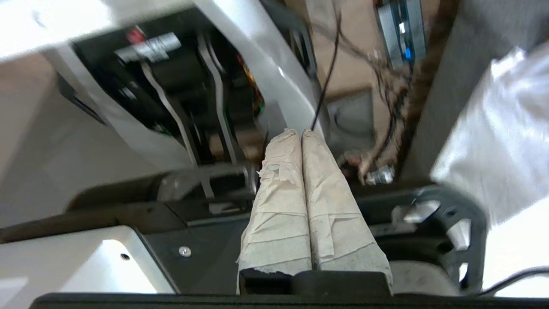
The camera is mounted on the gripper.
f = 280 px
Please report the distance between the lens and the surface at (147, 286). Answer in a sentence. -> The surface at (147, 286) has a depth from the camera of 292 millimetres.
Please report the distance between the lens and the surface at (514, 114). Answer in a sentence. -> The surface at (514, 114) has a depth from the camera of 537 millimetres.
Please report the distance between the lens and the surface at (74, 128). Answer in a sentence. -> The surface at (74, 128) has a depth from the camera of 847 millimetres.
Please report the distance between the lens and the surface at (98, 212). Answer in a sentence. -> The surface at (98, 212) has a depth from the camera of 316 millimetres.
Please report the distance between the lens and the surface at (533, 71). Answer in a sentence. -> The surface at (533, 71) has a depth from the camera of 492 millimetres.
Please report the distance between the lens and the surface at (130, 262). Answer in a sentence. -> The surface at (130, 262) has a depth from the camera of 284 millimetres.
